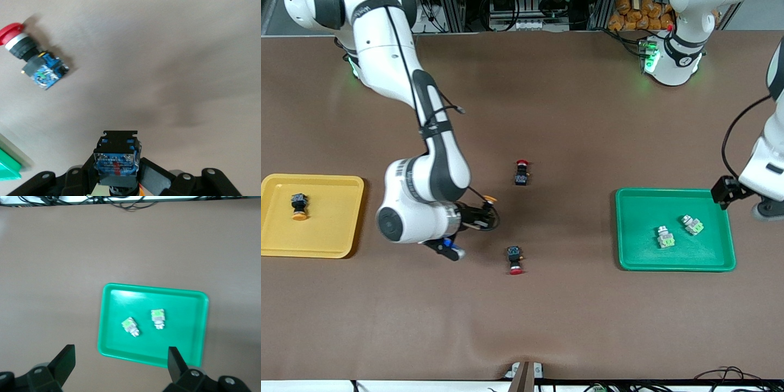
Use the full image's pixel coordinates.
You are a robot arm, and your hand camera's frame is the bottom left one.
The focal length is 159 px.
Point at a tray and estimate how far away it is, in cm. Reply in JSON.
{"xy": [191, 318], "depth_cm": 50.7}
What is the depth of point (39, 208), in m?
0.616
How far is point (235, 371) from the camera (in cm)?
48.3
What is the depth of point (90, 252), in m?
0.575
